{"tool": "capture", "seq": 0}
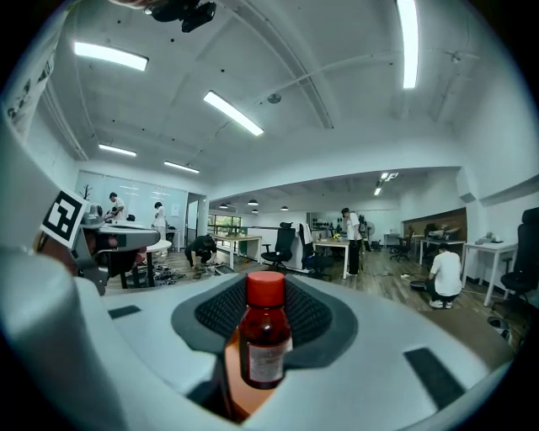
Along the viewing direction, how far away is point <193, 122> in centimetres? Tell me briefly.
Maybe 273 cm.
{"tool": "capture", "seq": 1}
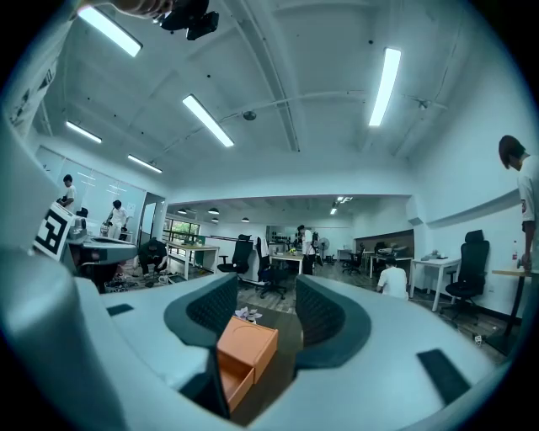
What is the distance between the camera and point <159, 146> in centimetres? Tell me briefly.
Estimated at 323 cm.
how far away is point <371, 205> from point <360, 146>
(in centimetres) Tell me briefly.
roughly 311 cm
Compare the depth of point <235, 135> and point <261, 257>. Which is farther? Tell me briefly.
Point <235, 135>.
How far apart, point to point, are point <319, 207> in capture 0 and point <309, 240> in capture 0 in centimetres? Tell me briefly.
Looks like 317 cm.
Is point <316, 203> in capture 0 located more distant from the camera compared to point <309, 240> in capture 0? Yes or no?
yes
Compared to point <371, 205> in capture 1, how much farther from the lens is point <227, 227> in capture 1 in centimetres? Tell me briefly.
It's 174 cm farther away.
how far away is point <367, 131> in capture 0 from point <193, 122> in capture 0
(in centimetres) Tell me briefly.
I get 424 cm.
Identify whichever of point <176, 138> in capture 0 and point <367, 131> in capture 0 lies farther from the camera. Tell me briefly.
I'd go with point <176, 138> in capture 0.
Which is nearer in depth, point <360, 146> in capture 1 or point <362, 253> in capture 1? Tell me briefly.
Point <360, 146> in capture 1.
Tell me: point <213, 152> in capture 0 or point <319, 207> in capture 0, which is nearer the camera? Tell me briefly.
Point <213, 152> in capture 0 is nearer the lens.
